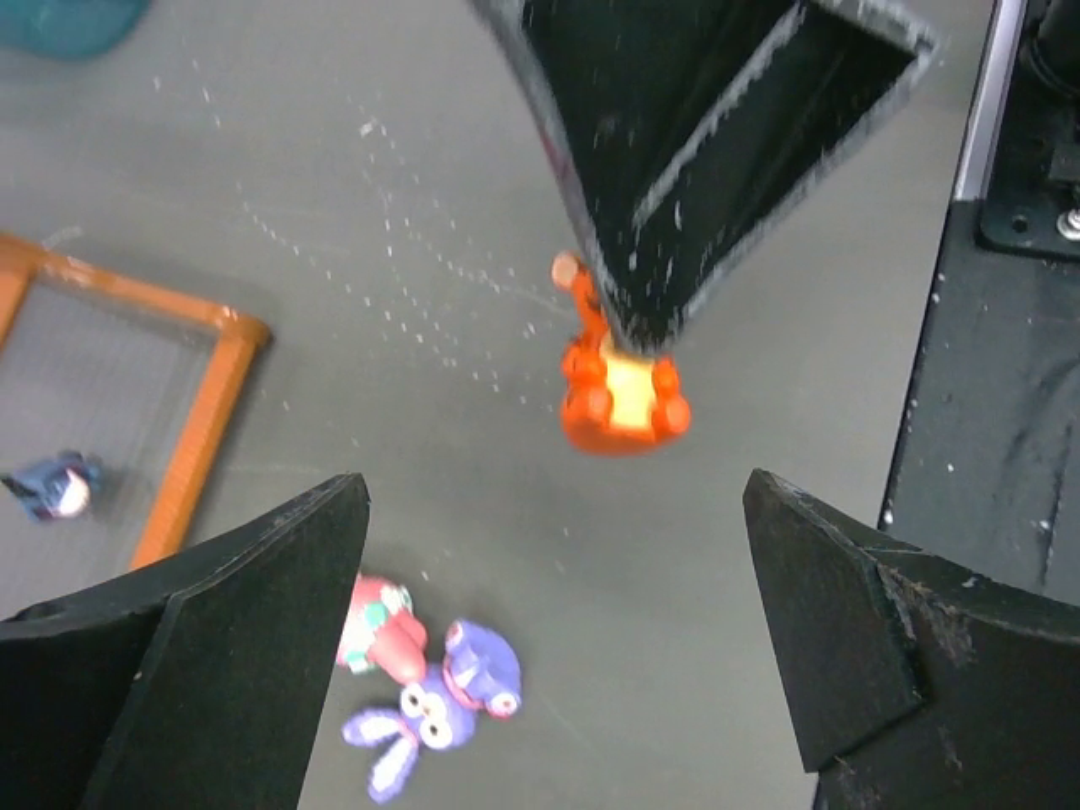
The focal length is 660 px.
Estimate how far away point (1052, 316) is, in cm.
28.2
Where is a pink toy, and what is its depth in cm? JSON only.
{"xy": [383, 637], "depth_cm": 28.0}
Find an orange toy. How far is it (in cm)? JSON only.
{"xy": [625, 405], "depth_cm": 14.8}
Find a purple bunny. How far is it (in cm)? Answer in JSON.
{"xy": [429, 718], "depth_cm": 27.8}
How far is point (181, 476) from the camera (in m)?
0.334
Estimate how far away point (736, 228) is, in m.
0.126
